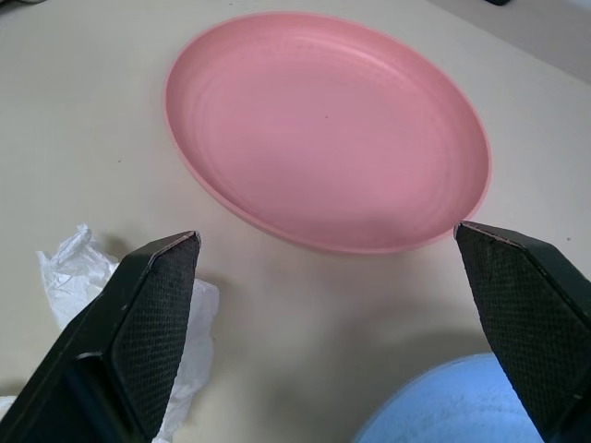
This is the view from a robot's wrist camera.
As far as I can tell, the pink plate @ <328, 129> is 242mm from the camera.
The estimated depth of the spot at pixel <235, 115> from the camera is 229mm.
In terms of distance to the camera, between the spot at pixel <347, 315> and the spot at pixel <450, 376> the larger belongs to the spot at pixel <347, 315>.
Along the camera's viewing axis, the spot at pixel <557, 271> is 67mm out.
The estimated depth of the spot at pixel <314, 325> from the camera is 166mm.
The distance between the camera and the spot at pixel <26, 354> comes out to 135mm.
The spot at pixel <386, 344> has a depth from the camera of 166mm.
